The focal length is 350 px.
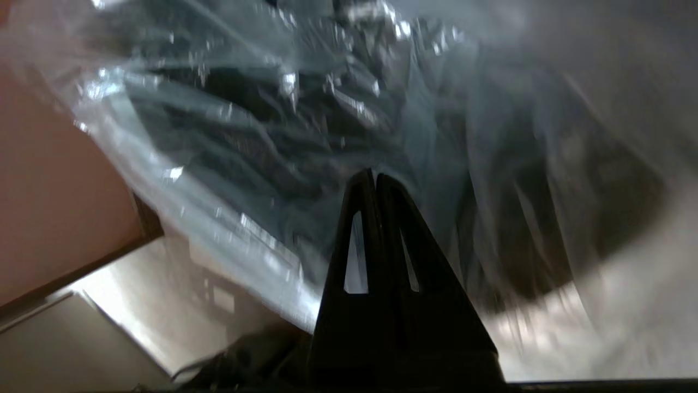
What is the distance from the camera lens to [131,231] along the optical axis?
773 millimetres

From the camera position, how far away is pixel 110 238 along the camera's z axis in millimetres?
741

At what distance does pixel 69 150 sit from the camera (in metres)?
0.643

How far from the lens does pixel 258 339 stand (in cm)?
73.8

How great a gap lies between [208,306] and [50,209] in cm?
38.0

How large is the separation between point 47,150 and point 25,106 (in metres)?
0.078

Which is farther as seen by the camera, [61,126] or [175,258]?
[175,258]

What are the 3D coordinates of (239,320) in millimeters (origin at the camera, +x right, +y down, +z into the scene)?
(-250, 281, 802)

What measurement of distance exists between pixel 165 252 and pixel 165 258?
24 mm

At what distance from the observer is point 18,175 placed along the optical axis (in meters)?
0.592

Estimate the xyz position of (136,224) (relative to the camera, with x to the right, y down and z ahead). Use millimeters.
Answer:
(-473, 62, 780)

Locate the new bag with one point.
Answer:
(246, 137)

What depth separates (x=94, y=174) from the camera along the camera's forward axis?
0.689 m

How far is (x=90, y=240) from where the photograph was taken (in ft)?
2.327

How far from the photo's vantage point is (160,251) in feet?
2.872

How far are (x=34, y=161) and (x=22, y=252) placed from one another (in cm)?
16.5
